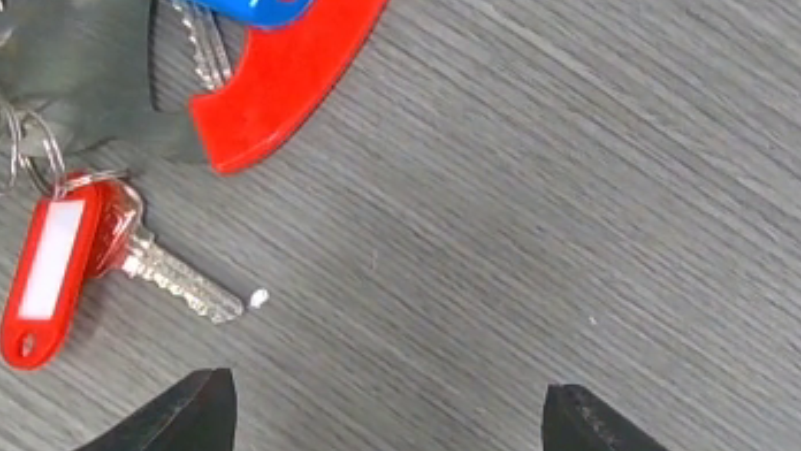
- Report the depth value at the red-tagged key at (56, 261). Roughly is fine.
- About 21 centimetres
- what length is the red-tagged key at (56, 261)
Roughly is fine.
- About 4 centimetres
